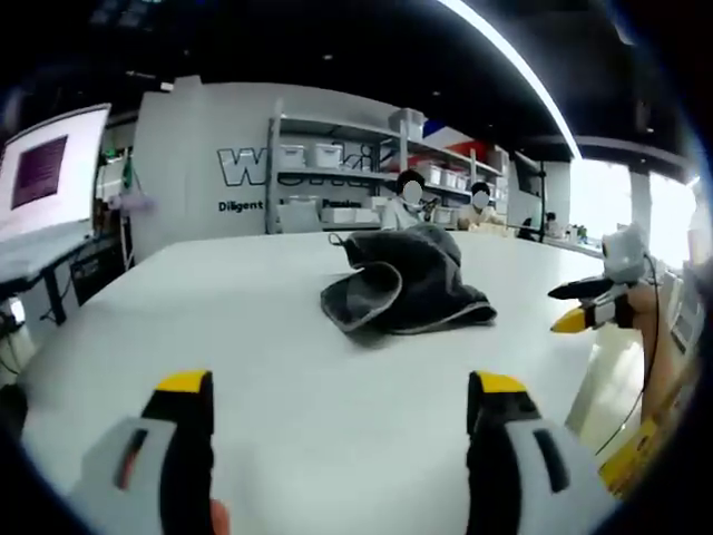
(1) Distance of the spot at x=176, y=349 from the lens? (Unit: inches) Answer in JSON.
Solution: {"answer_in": 8.0}
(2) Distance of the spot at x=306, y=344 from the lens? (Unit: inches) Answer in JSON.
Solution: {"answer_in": 9.8}
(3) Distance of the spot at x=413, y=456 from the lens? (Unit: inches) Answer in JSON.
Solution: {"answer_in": 4.5}
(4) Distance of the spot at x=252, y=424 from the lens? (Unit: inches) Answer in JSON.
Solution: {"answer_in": 5.3}
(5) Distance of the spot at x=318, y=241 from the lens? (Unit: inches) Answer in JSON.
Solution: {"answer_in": 37.9}
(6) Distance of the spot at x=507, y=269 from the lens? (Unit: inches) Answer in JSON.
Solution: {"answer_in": 23.4}
